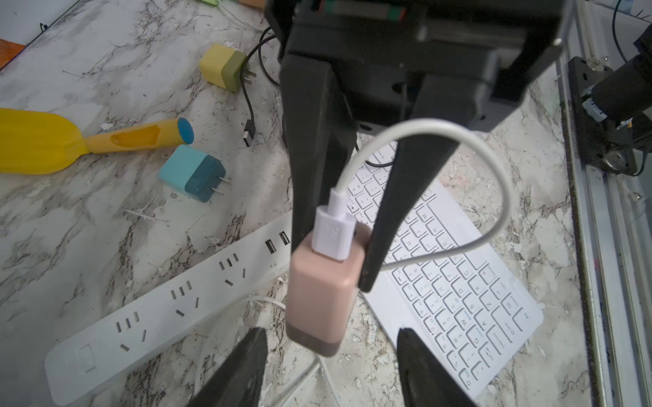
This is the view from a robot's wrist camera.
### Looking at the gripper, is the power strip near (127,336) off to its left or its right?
left

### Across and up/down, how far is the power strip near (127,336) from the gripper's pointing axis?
Left by 6.1 inches / down by 3.0 inches

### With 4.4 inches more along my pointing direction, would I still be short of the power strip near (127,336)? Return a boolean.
False

